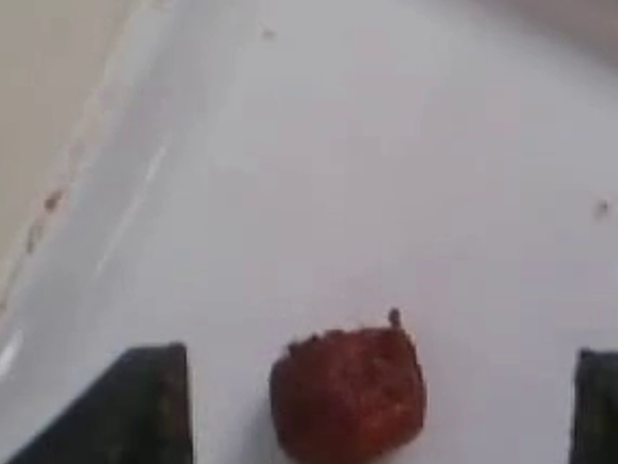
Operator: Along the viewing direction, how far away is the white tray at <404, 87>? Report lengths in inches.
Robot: It's roughly 7.5 in from the lens.
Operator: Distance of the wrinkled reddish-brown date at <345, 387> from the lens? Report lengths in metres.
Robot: Maybe 0.169 m.
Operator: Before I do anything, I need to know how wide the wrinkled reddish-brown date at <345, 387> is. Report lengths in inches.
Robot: Around 1.0 in across.
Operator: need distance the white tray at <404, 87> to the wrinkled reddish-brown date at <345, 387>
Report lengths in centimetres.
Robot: ~5.4 cm
